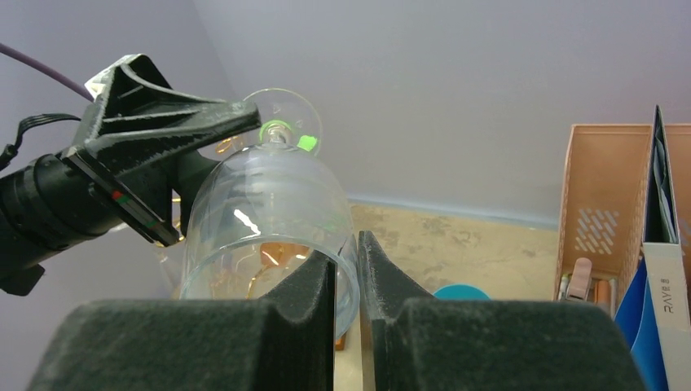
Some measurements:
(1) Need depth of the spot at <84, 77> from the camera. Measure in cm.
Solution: 67 centimetres
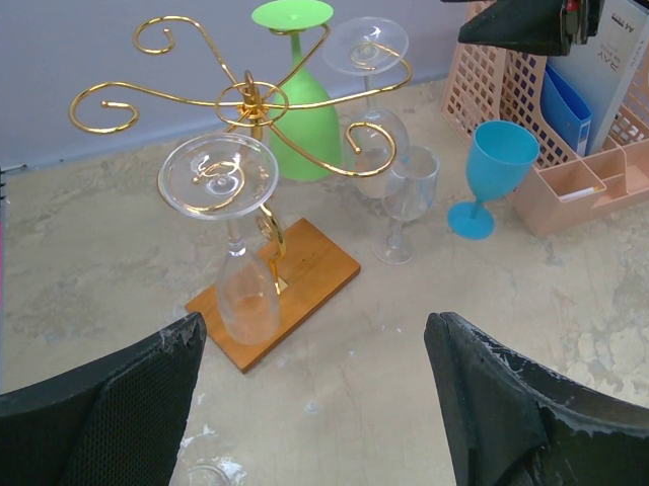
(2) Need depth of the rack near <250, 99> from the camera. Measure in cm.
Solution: 33 centimetres
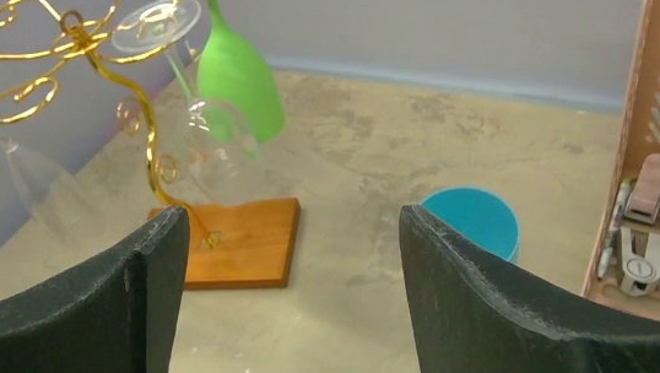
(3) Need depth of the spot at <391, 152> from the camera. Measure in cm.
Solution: 72 centimetres
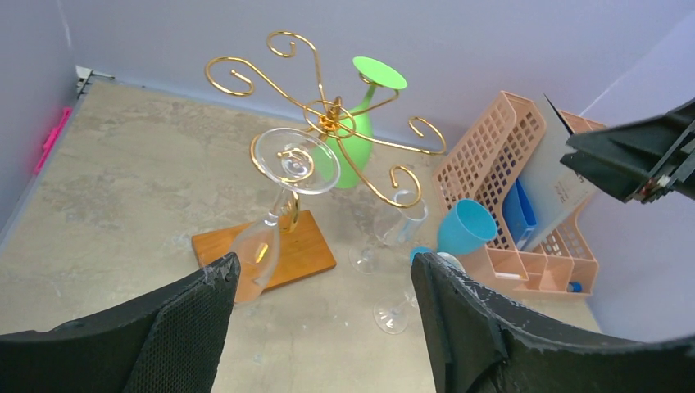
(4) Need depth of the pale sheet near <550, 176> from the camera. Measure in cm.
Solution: 67 centimetres
